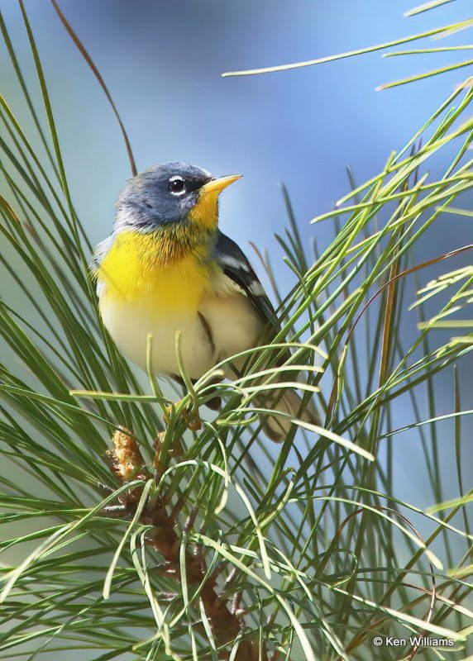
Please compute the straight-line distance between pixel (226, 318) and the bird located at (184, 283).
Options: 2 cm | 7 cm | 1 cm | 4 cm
2 cm
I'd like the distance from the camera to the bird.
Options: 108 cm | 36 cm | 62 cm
36 cm
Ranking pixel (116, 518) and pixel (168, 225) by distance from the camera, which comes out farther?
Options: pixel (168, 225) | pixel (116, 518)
pixel (168, 225)
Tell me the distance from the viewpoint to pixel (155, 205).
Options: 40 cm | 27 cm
40 cm
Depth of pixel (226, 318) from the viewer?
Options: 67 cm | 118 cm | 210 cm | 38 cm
38 cm
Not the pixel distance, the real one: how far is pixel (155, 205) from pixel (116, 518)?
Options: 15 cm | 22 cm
15 cm
